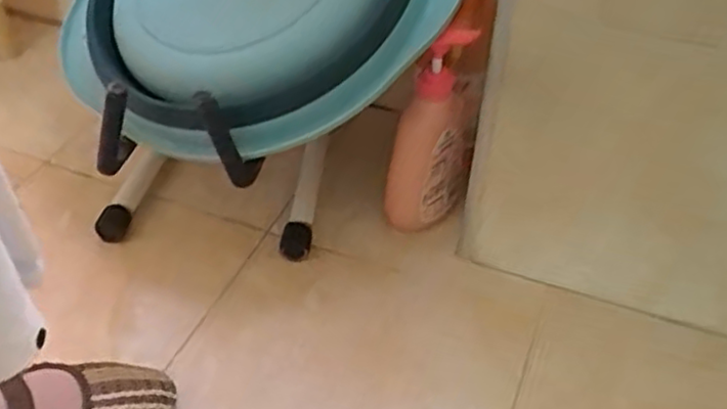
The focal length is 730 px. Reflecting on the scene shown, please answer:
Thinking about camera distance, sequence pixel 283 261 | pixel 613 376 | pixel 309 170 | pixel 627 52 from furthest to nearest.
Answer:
pixel 309 170 → pixel 283 261 → pixel 613 376 → pixel 627 52

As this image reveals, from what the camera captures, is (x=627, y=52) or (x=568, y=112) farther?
(x=568, y=112)

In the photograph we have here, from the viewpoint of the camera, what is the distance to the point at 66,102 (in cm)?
98.9

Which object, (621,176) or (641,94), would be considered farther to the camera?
(621,176)

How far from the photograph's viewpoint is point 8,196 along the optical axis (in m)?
0.401

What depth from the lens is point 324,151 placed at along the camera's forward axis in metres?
0.874

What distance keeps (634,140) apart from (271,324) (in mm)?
375

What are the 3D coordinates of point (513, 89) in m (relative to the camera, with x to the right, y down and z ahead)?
(0.136, -0.104, 0.665)

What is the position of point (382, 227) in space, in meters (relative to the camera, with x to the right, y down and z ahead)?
(0.021, 0.025, 0.809)

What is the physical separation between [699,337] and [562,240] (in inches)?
6.20

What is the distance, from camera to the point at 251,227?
2.634 feet

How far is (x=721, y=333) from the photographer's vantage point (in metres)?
0.705

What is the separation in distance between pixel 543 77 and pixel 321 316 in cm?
30.3

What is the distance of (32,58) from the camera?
1004 mm

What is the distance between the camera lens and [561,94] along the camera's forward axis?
25.75 inches

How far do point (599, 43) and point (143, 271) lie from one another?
498 millimetres

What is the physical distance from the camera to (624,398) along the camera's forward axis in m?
0.646

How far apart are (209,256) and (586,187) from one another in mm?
391

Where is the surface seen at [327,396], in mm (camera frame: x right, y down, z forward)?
(-31, 166, 635)

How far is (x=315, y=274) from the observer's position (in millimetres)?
752

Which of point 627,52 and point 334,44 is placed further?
point 334,44

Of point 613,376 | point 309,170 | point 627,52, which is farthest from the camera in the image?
point 309,170

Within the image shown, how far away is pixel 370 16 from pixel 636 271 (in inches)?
14.01
